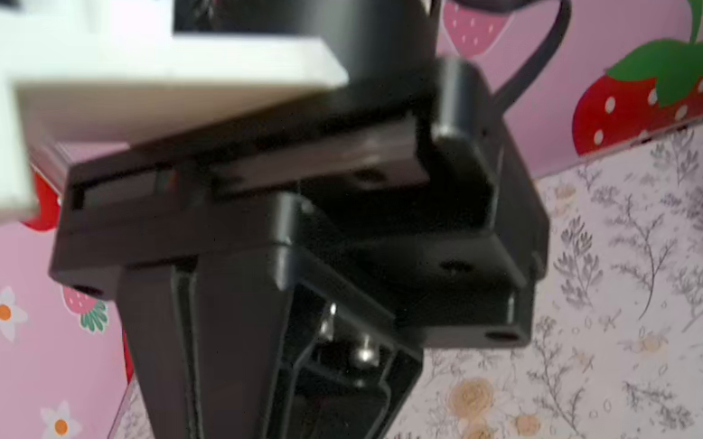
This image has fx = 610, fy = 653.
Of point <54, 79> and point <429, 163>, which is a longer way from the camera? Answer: point <429, 163>
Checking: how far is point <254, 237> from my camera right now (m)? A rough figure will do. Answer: 0.11
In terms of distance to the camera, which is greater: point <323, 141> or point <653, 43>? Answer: point <653, 43>
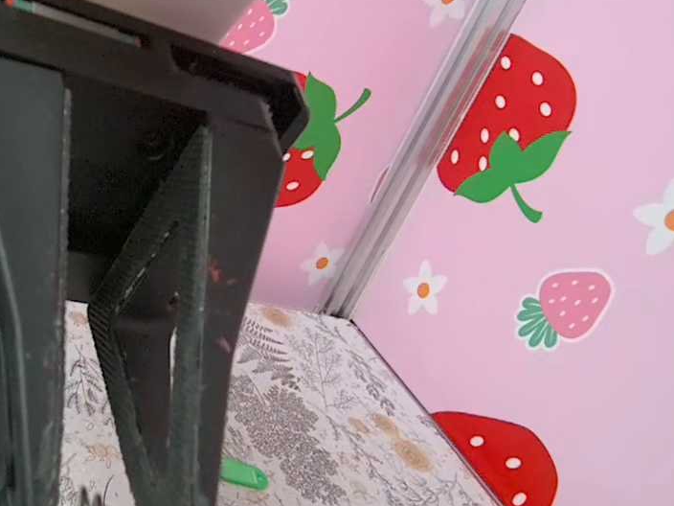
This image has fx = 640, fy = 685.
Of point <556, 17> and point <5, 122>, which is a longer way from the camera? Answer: point <556, 17>
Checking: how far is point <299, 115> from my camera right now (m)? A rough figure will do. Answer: 0.16
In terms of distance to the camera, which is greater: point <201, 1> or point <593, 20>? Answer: point <593, 20>
